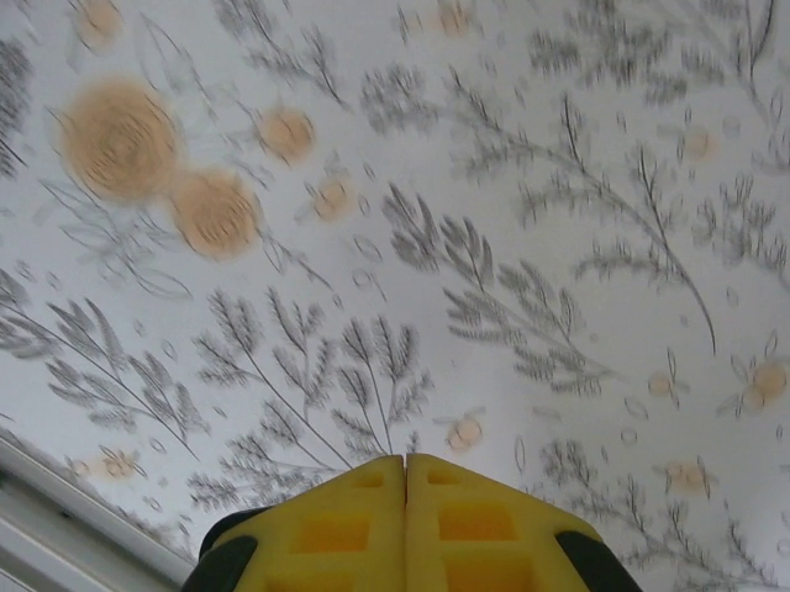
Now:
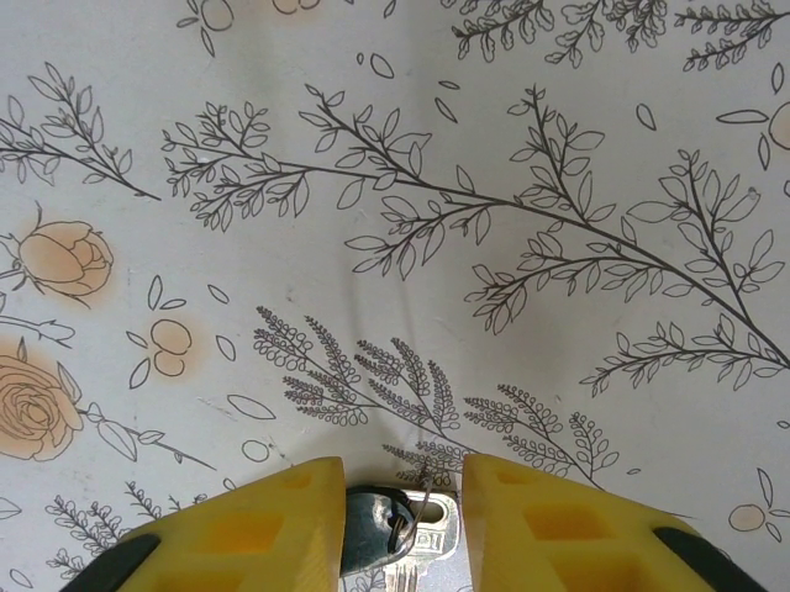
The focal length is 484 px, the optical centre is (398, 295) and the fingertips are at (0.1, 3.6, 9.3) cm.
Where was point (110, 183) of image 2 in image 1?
[325, 93]
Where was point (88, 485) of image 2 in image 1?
[243, 285]
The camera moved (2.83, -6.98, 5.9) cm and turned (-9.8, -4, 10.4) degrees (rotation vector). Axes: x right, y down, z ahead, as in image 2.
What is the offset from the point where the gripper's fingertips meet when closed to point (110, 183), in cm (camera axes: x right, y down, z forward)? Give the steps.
Match in image 1: (325, 93)
Lens distortion: small
With the camera's turn undone = (325, 93) rotated by (9.8, 4, -10.4) degrees = (308, 6)
Parallax in x = 308 - 110 = 198 px
Pixels from centre = 308 - 398 = -90 px
Depth = (focal length * move right - pixels from centre * move ahead) / parallax = (484 * 2.83 - (-90) * 5.9) / 198 = (1369.72 - (-531)) / 198 = 1900.72 / 198 = 9.6 cm
Right of the camera = (x - centre x) * depth / focal length = (110 - 398) * 9.6 / 484 = -5.7 cm
Down from the camera = (y - centre y) * depth / focal length = (183 - 295) * 9.6 / 484 = -2.2 cm
Offset = (right, down, depth) - fingertips = (-5.7, -2.2, 9.6) - (0.1, 3.6, 9.3) = (-5.8, -5.8, 0.3) cm
Would the fingertips close on that exact spot? no
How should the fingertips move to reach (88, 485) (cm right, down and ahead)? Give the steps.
Match in image 1: (243, 285)
Lens distortion: small
With the camera's turn undone = (243, 285) rotated by (9.8, 4, -10.4) degrees = (271, 228)
Parallax in y = 228 - 485 = -257 px
Pixels from centre = 228 - 295 = -67 px
Depth = (focal length * move down - pixels from centre * move ahead) / parallax = (484 * (-6.98) - (-67) * 5.9) / (-257) = (-3378.32 - (-395.3)) / (-257) = -2983.02 / (-257) = 11.6 cm
Right of the camera: about -7.6 cm
Down from the camera: about 4.6 cm
Offset = (right, down, depth) - fingertips = (-7.6, 4.6, 11.6) - (0.1, 3.6, 9.3) = (-7.7, 1.0, 2.3) cm
Would the fingertips close on that exact spot? no
